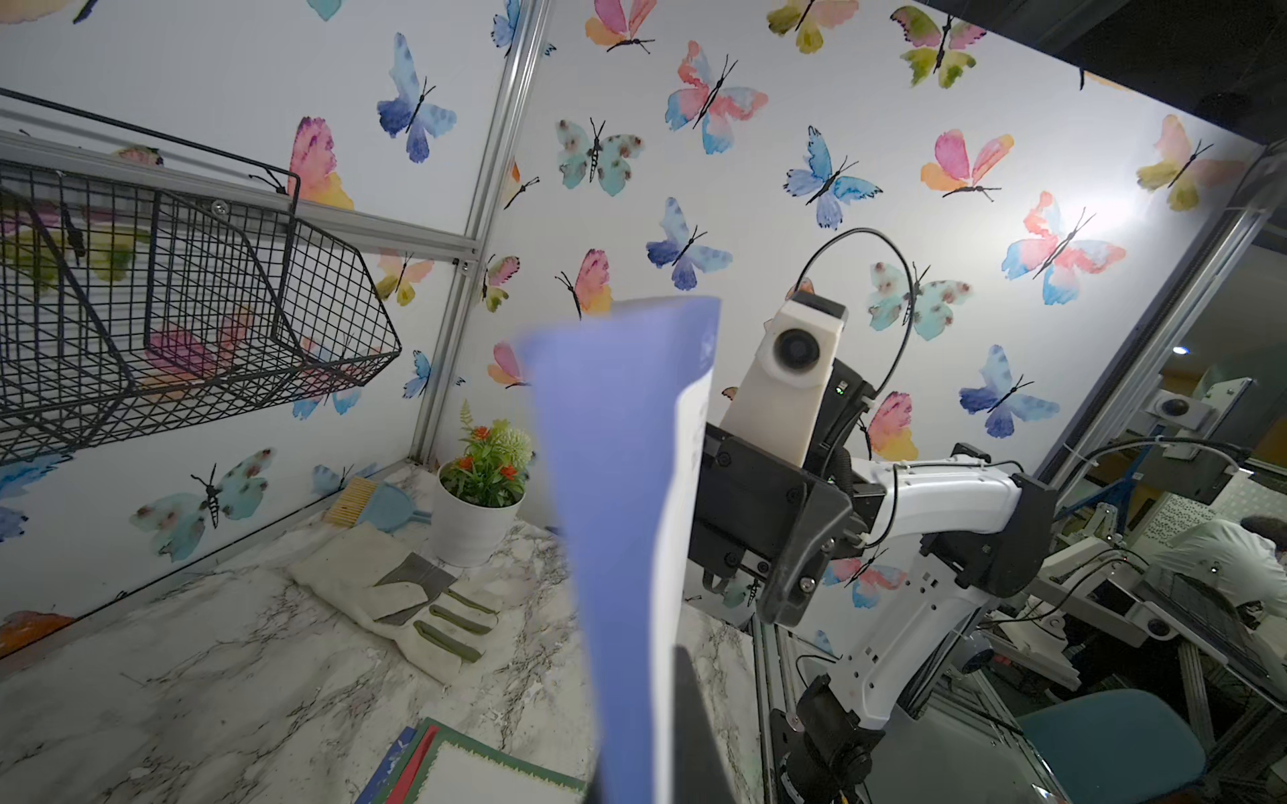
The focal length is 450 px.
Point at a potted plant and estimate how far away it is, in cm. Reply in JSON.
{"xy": [484, 478], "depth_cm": 65.1}
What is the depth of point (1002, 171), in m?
0.660
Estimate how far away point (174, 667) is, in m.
0.425
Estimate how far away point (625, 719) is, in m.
0.070
